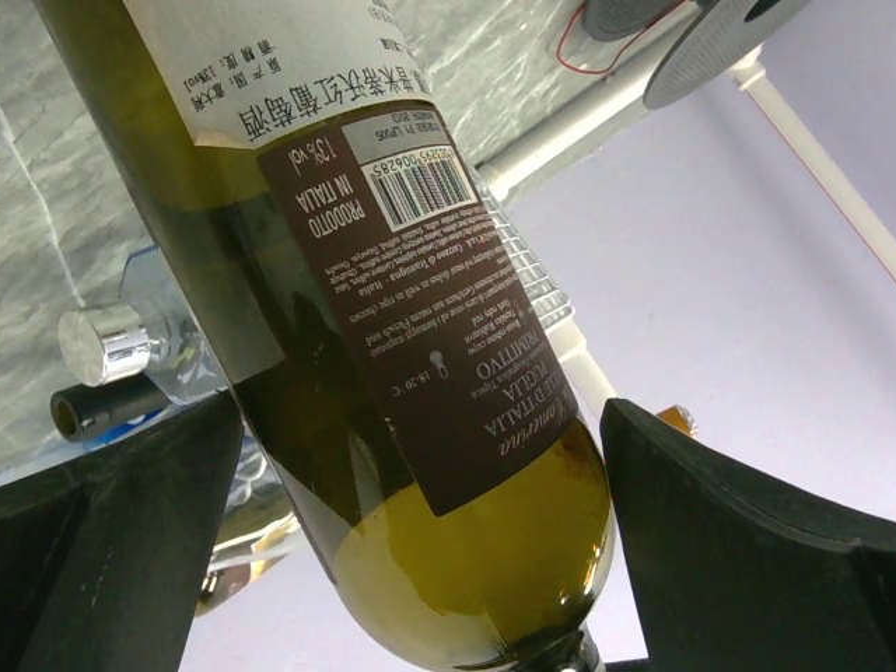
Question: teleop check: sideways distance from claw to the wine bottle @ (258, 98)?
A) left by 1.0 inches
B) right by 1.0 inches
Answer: A)

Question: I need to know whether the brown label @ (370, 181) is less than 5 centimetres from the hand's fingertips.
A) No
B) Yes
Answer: A)

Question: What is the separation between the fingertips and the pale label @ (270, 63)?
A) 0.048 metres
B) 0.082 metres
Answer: B)

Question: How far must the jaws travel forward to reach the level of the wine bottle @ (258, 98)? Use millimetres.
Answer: 18 millimetres

